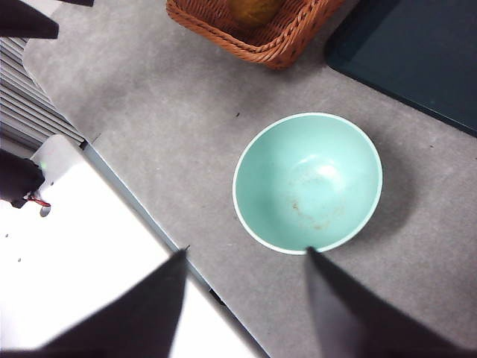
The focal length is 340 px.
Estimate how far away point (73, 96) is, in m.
0.518
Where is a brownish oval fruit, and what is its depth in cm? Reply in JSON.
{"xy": [252, 14], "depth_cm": 37.7}
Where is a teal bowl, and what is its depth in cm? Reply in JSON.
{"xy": [308, 175], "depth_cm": 32.4}
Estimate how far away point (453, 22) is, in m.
0.318
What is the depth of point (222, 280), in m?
0.323
